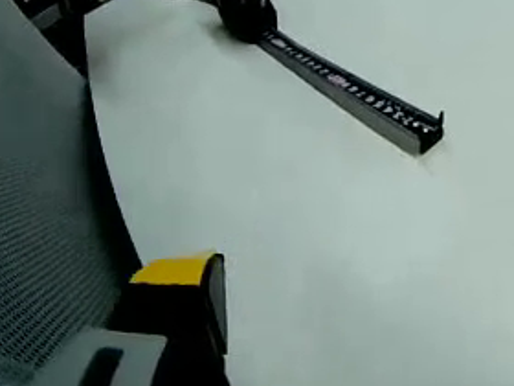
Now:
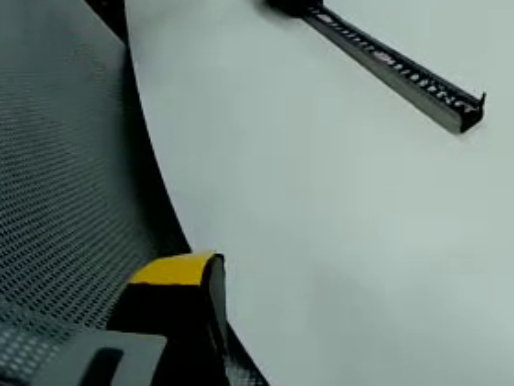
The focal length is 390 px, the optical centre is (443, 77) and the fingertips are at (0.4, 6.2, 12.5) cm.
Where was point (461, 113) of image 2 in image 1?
[420, 133]
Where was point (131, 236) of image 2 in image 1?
[93, 273]
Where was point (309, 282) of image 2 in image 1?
[281, 301]
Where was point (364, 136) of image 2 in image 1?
[320, 163]
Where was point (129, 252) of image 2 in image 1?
[92, 290]
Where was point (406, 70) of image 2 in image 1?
[362, 92]
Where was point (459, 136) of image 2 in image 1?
[419, 157]
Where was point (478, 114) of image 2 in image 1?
[437, 134]
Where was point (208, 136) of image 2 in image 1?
[163, 168]
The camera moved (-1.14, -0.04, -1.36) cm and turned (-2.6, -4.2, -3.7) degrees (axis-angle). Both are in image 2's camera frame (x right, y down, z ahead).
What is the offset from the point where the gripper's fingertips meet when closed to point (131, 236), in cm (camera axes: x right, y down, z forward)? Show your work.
Same point in image 1: (93, 273)
Lens distortion: too large to triangulate
Depth by eye ≈ 20.4 cm
Right of the camera ≈ -23.5 cm
Down from the camera ≈ 11.9 cm
Offset = (right, down, depth) - fingertips = (-23.5, 11.9, 20.4) - (0.4, 6.2, 12.5) = (-23.9, 5.7, 7.9) cm
Between the fingers? no
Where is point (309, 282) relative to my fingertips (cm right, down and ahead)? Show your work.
Same point in image 1: (281, 301)
Lens distortion: too large to triangulate
Depth by eye ≈ 19.2 cm
Right of the camera ≈ -7.7 cm
Down from the camera ≈ 11.7 cm
Offset = (right, down, depth) - fingertips = (-7.7, 11.7, 19.2) - (0.4, 6.2, 12.5) = (-8.1, 5.5, 6.7) cm
Between the fingers? no
